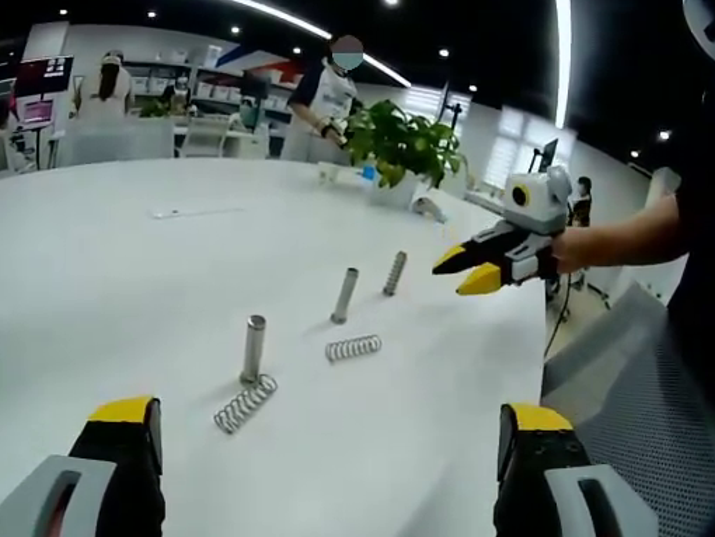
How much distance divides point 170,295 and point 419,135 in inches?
31.36

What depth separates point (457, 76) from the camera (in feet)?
13.165

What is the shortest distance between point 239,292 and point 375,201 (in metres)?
0.699

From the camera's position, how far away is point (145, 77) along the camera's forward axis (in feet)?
9.739

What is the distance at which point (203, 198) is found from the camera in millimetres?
547

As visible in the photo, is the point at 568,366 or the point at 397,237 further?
the point at 397,237

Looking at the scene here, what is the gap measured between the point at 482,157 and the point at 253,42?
14.742 feet

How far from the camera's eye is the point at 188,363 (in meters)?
0.191

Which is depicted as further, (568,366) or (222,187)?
(222,187)

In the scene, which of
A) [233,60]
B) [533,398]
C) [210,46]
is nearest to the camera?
[533,398]

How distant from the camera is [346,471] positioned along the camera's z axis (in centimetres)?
15.3

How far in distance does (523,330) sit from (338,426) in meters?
0.334

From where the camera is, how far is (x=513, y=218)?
0.331 meters

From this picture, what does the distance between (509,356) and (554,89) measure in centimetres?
471.8

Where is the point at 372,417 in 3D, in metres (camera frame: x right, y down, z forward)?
(0.012, 0.109, 0.199)

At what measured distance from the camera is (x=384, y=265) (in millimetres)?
466

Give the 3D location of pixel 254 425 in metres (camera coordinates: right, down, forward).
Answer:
(-0.065, 0.102, 0.165)

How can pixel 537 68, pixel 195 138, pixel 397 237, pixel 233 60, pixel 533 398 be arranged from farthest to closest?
pixel 233 60
pixel 537 68
pixel 195 138
pixel 397 237
pixel 533 398

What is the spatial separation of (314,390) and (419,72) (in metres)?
5.534

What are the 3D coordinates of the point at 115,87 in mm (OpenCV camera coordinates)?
(-1739, -1340, 1308)

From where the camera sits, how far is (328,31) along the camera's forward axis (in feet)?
12.148

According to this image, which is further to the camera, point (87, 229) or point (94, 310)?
point (87, 229)

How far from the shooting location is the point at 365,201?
88.8 cm
